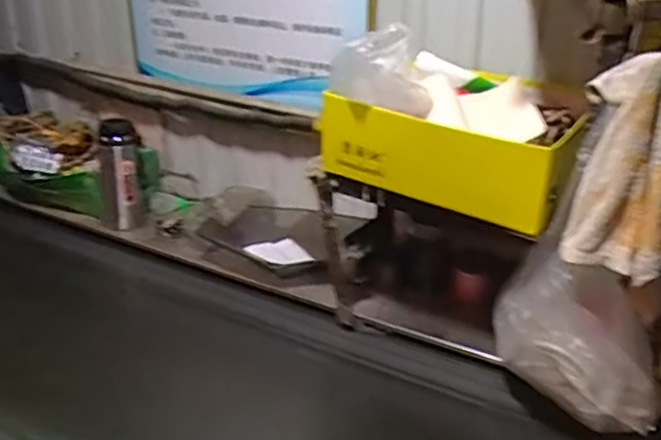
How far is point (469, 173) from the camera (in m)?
0.84
